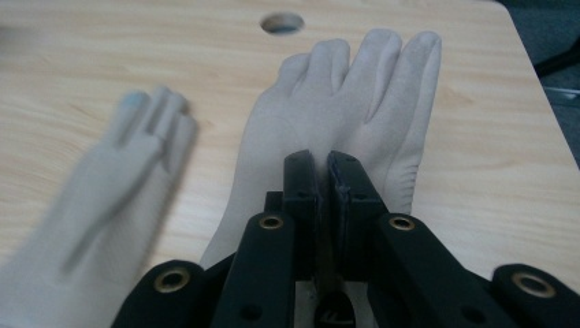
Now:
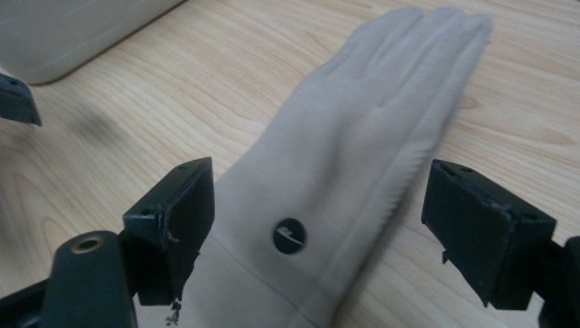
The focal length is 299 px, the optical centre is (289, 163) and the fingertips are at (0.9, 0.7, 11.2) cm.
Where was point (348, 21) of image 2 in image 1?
[108, 86]
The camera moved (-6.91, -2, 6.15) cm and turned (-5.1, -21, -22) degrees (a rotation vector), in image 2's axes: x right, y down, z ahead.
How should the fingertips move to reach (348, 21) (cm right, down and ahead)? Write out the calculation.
In image 1: (108, 86)
Lens distortion: small
Corrected for the turn = (108, 86) rotated by (5.1, 21, 22) degrees = (271, 30)
Parallax in x = 271 - 348 = -77 px
Pixels from centre = 271 - 289 = -18 px
Depth = (focal length * move right - pixels from centre * move ahead) / parallax = (299 * (-6.91) - (-18) * 6.15) / (-77) = (-2066.09 - (-110.7)) / (-77) = -1955.39 / (-77) = 25.4 cm
Right of the camera: about 5.1 cm
Down from the camera: about -12.3 cm
Offset = (right, down, depth) - fingertips = (5.1, -12.3, 25.4) - (0.9, 0.7, 11.2) = (4.2, -13.0, 14.2) cm
If I closed now, would that point be between the fingertips? no
